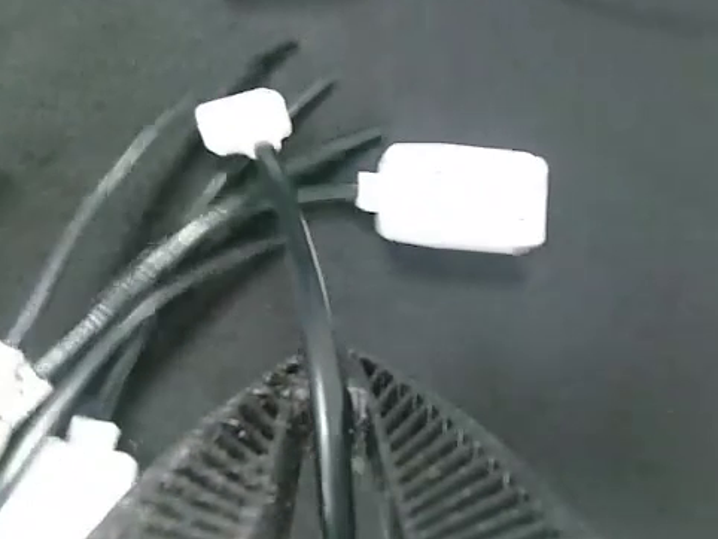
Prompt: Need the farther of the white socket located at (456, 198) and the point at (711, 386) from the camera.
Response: The point at (711, 386)

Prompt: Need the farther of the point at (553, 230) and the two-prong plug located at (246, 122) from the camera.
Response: The point at (553, 230)

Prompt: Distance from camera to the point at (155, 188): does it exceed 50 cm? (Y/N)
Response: N

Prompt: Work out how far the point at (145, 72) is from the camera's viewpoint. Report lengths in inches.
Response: 8.3 in

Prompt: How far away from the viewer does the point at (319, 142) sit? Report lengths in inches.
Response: 8.6 in

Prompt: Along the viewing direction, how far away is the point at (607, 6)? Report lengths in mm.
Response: 249 mm

